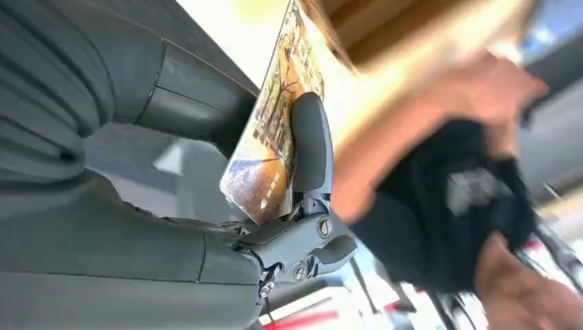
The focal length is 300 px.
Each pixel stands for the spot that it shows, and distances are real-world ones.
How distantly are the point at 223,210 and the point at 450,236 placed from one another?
1.03 m

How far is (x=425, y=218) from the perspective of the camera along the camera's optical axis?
28.22 inches

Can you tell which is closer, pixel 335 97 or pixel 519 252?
pixel 335 97

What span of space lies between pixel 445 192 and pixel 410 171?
99 millimetres

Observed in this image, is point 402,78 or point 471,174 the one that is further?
point 471,174

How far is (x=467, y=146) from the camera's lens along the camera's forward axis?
2.654 feet

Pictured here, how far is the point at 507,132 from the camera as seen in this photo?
32.33 inches

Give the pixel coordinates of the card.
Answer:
(272, 130)

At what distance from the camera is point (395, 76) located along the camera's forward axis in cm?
48.8

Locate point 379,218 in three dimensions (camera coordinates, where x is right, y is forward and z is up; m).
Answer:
(0.198, 0.672, -0.118)

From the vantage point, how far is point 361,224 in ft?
2.22

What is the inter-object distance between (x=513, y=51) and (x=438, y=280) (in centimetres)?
49.5

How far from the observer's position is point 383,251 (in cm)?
68.0

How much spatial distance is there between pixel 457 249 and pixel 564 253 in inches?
49.91

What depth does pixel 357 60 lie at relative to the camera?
0.23 metres

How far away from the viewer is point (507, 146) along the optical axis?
0.82 m

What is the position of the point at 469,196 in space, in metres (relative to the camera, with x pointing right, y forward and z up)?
(0.455, 0.759, -0.075)

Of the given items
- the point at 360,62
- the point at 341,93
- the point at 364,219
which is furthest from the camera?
the point at 364,219
